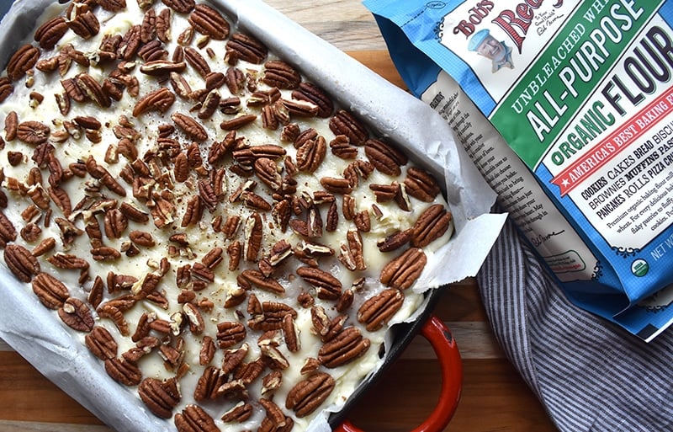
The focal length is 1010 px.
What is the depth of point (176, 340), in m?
0.638
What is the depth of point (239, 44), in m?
0.645
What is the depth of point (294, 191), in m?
0.633
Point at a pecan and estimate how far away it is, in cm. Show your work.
Pixel: (343, 348)
Edges: (319, 360), (363, 337)
Size in pixels = sqrt((363 - 319)**2 + (360 - 337)**2) = 50 px
Real size ~ 3.1 cm
Depth = focal length * real size / size in pixels = 1010 * 3.1 / 50 = 62.6 cm
